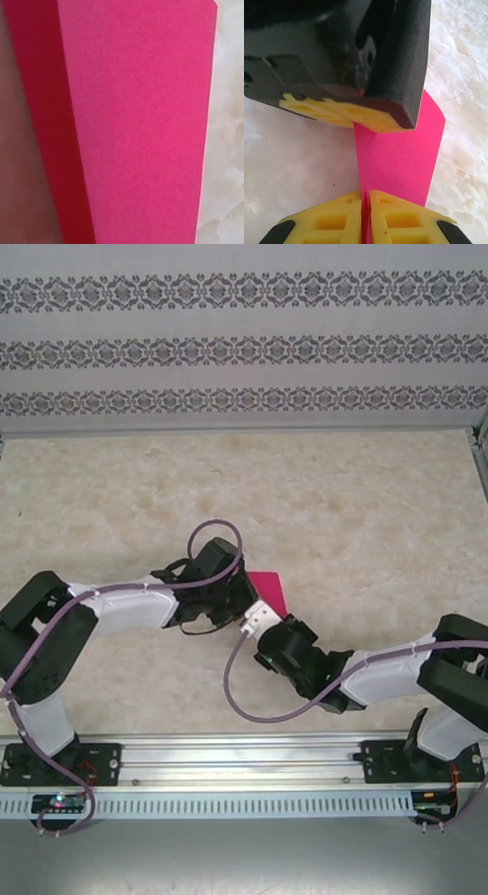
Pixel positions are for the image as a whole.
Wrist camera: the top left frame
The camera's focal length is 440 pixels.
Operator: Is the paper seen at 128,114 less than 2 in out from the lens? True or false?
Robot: False.
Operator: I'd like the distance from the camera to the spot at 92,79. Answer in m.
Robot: Approximately 0.113 m.
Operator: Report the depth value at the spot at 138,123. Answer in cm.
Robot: Approximately 12.8 cm.
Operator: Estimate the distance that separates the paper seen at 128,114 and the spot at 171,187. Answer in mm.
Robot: Approximately 34 mm.
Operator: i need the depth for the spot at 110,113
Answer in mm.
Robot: Approximately 120 mm.
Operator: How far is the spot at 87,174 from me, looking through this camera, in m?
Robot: Approximately 0.118 m.
